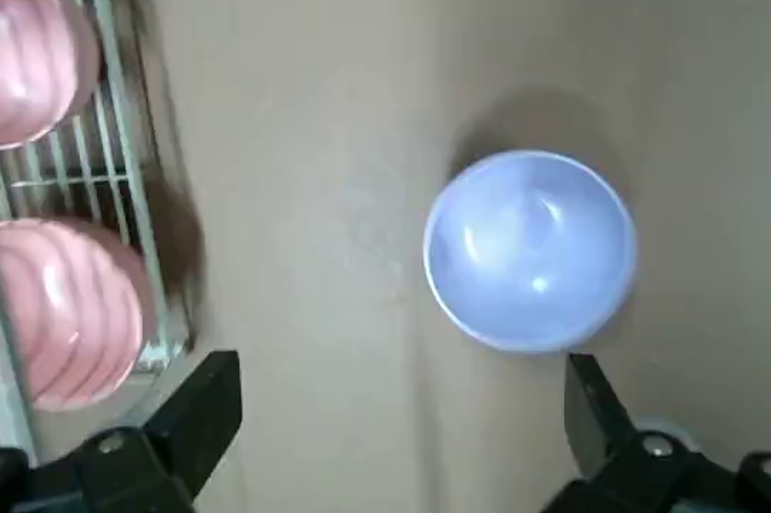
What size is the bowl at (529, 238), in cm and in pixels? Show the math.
True size ~ 13.9 cm
Edge pixels: (423, 252), (636, 252)
Size in the image = 636 - 423 = 213 px
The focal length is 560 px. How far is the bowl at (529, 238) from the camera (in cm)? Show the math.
Distance from the camera = focal length * true size / size in the image = 560 * 13.9 / 213 = 36.5 cm
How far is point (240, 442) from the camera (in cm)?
46.5
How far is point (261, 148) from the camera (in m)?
0.412
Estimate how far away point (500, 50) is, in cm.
38.8
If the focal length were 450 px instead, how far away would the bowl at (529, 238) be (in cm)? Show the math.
Distance from the camera = focal length * true size / size in the image = 450 * 13.9 / 213 = 29.4 cm
